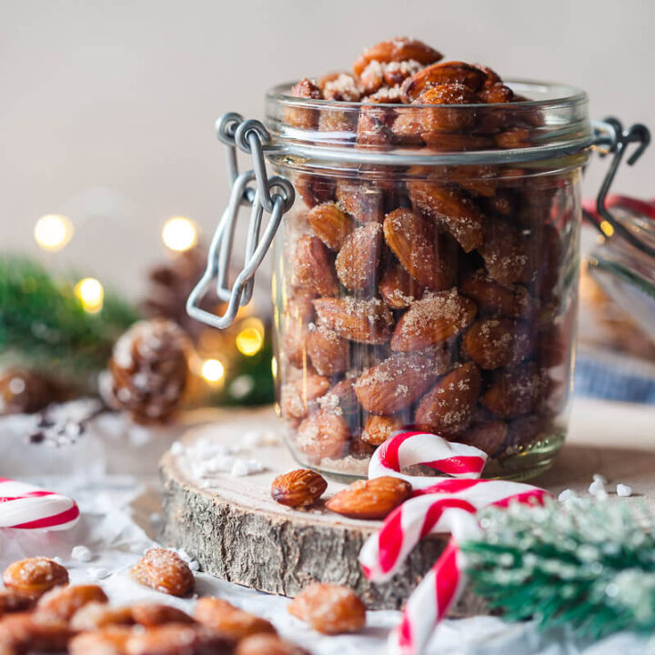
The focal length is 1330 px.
Q: How long is the roasted almond @ <399, 380> please?
Options: 2.0in | 0.5in | 1.0in
A: 1.0in
Q: Determine the physical width of the roasted almond @ <399, 380>.
Options: 1.8in | 1.0in | 0.5in
A: 0.5in
Q: What's the 3D distance the sugared almond @ <432, 321> to the roasted almond @ <399, 380> in inches?
A: 0.7in.
Q: Could a parallel gripper set to 3in close around the pine cone @ <147, 370>?
Options: No | Yes
A: Yes
